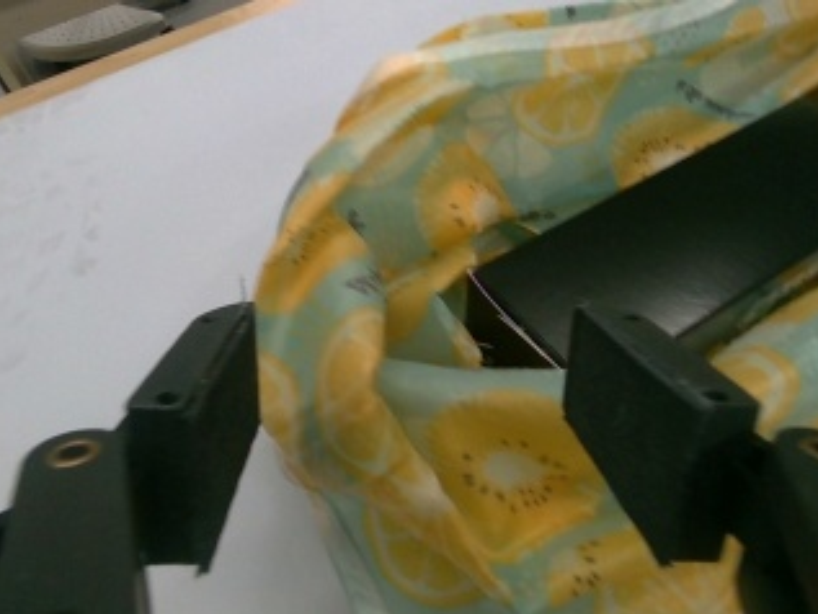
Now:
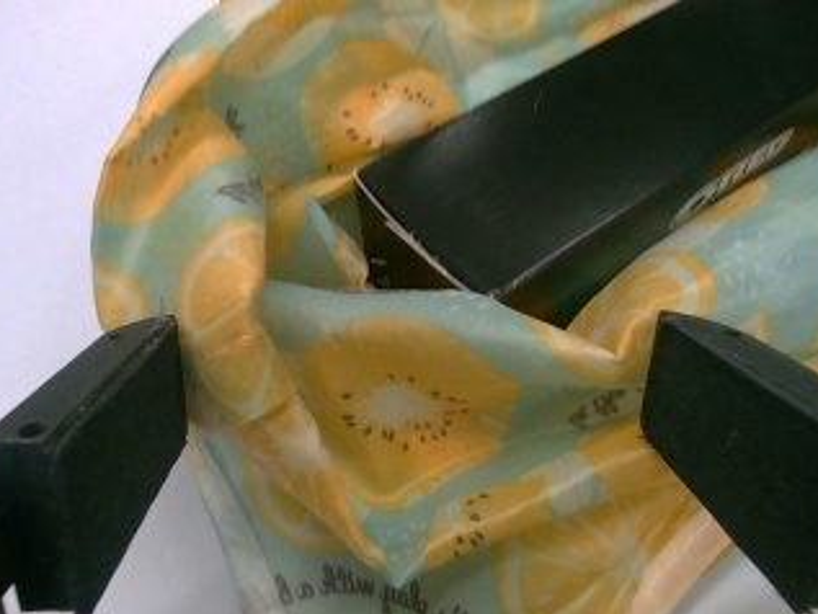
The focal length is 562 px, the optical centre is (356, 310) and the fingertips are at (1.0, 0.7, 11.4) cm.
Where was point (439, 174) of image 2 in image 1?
[544, 279]
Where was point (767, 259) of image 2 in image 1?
out of view
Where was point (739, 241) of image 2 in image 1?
[814, 338]
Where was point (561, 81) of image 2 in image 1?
[641, 199]
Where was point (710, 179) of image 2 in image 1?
[777, 289]
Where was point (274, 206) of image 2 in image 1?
[393, 294]
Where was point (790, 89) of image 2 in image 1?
out of view
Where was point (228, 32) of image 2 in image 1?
[355, 156]
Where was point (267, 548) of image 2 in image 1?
[388, 600]
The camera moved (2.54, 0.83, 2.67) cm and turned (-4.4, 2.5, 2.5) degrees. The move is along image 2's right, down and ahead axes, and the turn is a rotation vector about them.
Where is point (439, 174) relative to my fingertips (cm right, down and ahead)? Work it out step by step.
In image 1: (544, 279)
Lens distortion: small
With the camera's turn undone = (544, 279) rotated by (4.4, -2.5, -2.5) degrees = (516, 229)
Parallax in x = 516 − 439 = 77 px
Pixels from centre = 516 − 356 = 160 px
Depth = (focal length × move right − pixels from centre × move ahead) / parallax = (562 × 2.54 − 160 × 2.67) / 77 = (1427.48 − 427.2) / 77 = 1000.28 / 77 = 13.0 cm
Right of the camera = (x − centre x) × depth / focal length = (439 − 356) × 13.0 / 562 = 1.9 cm
Down from the camera = (y − centre y) × depth / focal length = (174 − 310) × 13.0 / 562 = -3.1 cm
From the fingertips = (right, down, depth) − fingertips = (1.9, -3.1, 13.0) − (1.0, 0.7, 11.4) = (0.9, -3.8, 1.6) cm
Between the fingers? no
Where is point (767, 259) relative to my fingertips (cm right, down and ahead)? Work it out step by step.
In image 1: out of view, so can't triangulate
Depth by eye ≈ 11.8 cm
Right of the camera = (x − centre x) × depth / focal length = (767 − 356) × 11.8 / 562 = 8.6 cm
Down from the camera = (y − centre y) × depth / focal length = (259 − 310) × 11.8 / 562 = -1.1 cm
From the fingertips = (right, down, depth) − fingertips = (8.6, -1.1, 11.8) − (1.0, 0.7, 11.4) = (7.6, -1.8, 0.4) cm
Between the fingers? no
